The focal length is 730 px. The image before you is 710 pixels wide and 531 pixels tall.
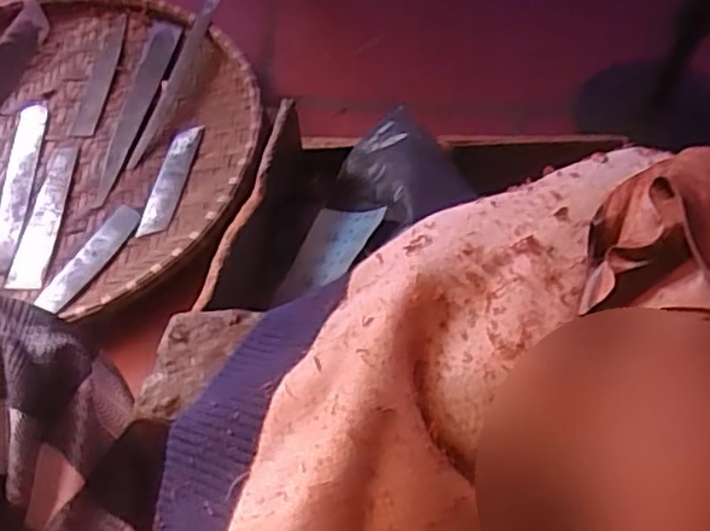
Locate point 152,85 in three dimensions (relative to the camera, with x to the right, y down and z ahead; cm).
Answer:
(-16.4, -14.6, 59.4)

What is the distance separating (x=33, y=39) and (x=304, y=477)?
20.59 inches

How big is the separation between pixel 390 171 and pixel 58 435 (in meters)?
0.219

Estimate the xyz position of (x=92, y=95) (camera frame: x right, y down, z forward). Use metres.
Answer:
(-0.211, -0.136, 0.590)

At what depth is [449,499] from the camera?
246mm

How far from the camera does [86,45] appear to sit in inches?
24.39

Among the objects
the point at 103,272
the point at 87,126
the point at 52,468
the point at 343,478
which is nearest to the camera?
the point at 343,478

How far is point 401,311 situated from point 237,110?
36.2cm

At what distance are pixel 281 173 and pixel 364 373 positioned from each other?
237 millimetres

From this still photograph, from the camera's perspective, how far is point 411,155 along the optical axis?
1.375 feet

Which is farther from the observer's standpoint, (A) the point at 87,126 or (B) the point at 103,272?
(A) the point at 87,126

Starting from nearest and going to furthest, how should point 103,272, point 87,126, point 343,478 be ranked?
point 343,478, point 103,272, point 87,126

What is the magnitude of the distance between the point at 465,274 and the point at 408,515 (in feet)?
0.272

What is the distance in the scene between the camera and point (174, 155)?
55.4 centimetres

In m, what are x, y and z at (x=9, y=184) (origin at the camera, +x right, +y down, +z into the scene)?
(-0.256, -0.060, 0.543)

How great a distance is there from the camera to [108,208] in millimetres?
530

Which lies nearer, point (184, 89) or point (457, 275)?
point (457, 275)

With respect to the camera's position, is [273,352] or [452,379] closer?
[452,379]

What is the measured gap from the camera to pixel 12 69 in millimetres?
610

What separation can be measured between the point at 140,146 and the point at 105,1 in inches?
6.22

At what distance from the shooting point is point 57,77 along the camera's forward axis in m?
0.608

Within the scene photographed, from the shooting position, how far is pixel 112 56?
23.80 inches

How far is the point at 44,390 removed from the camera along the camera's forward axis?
311mm
